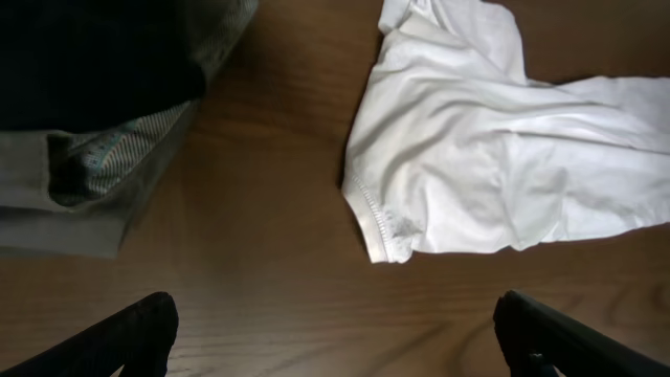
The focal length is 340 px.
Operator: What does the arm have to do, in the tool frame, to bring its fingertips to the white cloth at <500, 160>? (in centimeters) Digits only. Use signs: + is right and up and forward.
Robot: [18.1, -6.5, 28.1]
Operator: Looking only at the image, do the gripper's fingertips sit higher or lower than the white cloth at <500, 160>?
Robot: lower
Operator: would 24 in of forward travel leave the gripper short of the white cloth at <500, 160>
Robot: no
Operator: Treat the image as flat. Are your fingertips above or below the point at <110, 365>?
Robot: above
